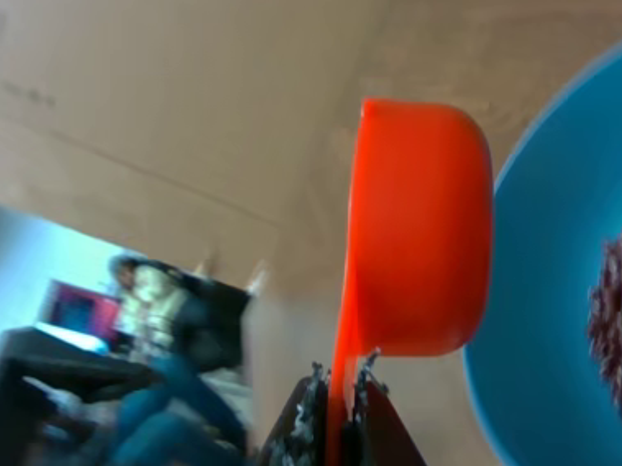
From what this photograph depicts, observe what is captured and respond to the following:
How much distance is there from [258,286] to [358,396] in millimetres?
929

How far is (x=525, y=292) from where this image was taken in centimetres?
24.0

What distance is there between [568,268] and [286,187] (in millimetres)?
766

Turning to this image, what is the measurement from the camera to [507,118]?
43.0 centimetres

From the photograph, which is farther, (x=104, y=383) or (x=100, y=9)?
(x=100, y=9)

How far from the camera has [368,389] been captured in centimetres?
8.6

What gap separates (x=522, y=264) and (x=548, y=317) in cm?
2.6

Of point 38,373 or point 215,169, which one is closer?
point 38,373

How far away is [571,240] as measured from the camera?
9.54 inches

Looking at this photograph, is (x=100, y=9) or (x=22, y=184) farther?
(x=22, y=184)

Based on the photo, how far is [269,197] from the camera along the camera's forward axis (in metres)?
0.985

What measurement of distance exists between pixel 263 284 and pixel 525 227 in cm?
77.1

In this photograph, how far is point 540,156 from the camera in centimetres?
23.1

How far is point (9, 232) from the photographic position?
274.8 cm

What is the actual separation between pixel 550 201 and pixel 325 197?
0.586 metres

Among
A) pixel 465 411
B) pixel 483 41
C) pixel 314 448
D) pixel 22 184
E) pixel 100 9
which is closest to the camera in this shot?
pixel 314 448

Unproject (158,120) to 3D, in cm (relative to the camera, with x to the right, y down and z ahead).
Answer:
(-25.1, -18.7, 90.0)

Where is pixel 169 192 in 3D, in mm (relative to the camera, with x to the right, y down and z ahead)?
(-244, -71, 949)

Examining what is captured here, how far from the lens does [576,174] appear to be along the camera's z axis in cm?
23.2

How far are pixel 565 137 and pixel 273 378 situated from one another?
60.3cm

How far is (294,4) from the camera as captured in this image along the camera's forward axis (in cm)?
84.3

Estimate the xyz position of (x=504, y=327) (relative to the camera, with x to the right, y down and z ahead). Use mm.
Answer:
(87, 42, 233)

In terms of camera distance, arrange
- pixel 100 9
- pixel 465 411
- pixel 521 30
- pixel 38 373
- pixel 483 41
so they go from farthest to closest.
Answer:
pixel 100 9 > pixel 483 41 > pixel 521 30 > pixel 465 411 > pixel 38 373
